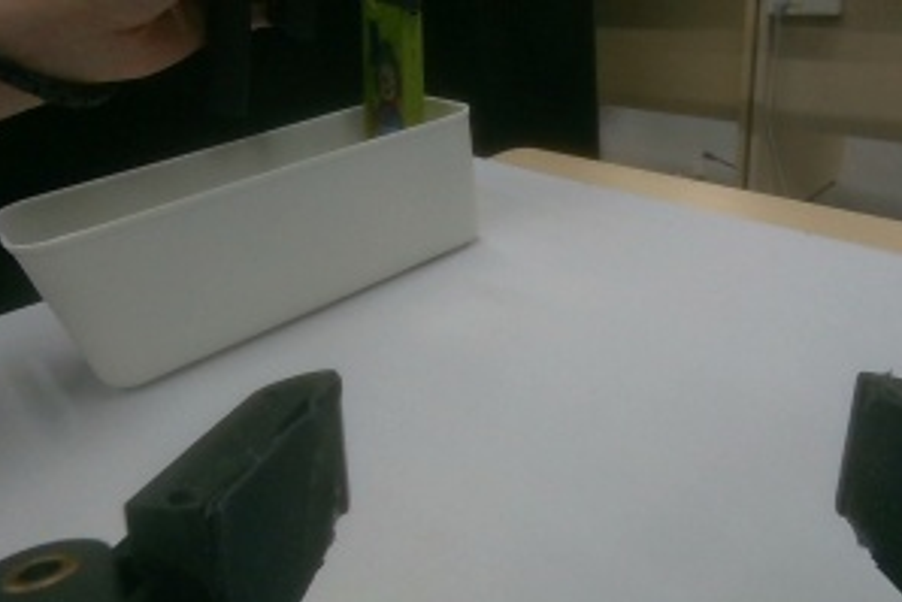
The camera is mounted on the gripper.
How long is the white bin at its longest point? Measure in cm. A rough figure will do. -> 26
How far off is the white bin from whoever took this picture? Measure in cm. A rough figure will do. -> 36
